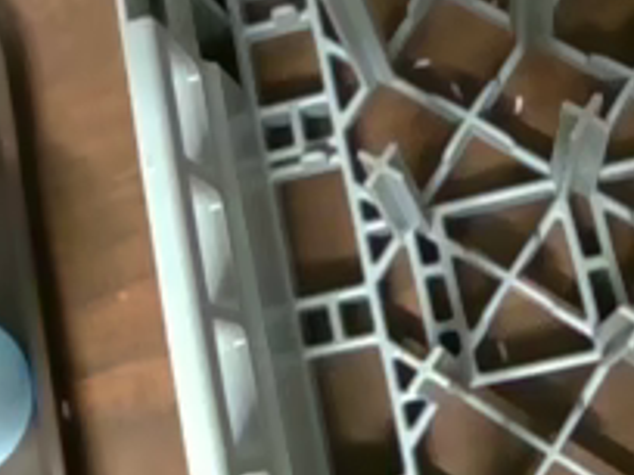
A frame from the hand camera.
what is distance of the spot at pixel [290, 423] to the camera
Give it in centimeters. 29.8 centimeters
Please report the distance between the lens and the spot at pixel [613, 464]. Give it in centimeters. 31.1 centimeters
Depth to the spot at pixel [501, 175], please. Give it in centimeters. 32.7 centimeters
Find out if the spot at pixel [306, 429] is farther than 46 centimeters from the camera No
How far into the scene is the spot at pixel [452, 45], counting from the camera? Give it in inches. 13.4 inches
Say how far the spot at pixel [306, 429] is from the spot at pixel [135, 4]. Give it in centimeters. 13.5 centimeters
